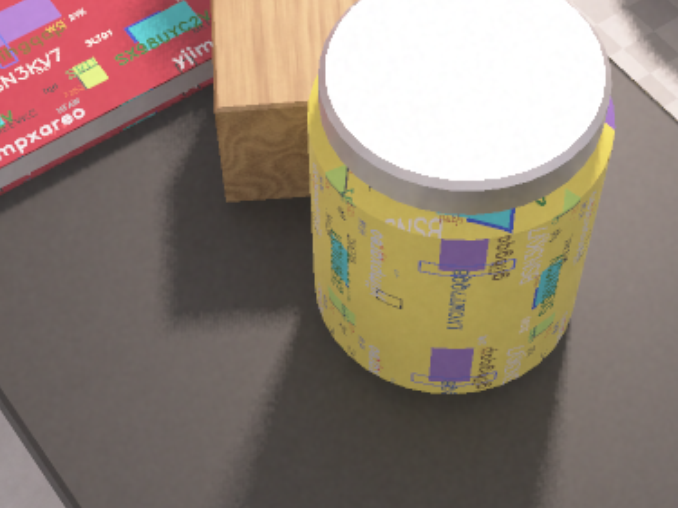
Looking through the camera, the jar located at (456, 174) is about 15 inches away.
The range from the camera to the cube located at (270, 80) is 19 inches.
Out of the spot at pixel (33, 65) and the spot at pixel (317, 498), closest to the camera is the spot at pixel (317, 498).
